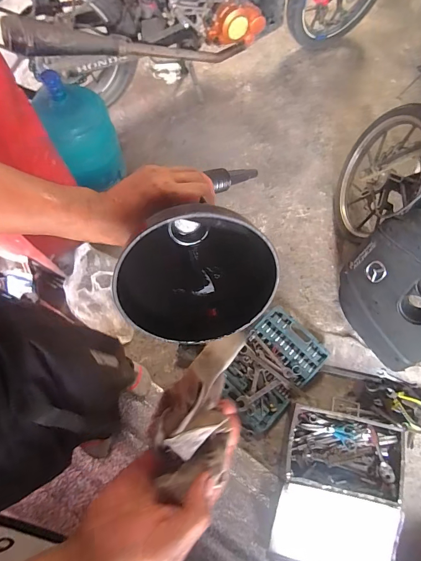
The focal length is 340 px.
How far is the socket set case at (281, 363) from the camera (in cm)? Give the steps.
Edges: (316, 337), (243, 425)
True size ≈ 42.7 cm
Apparent size = √((316 − 243)² + (425 − 337)²) = 114 px
Distance = focal length × true size ÷ apparent size = 340 × 42.7 ÷ 114 = 127.4 cm
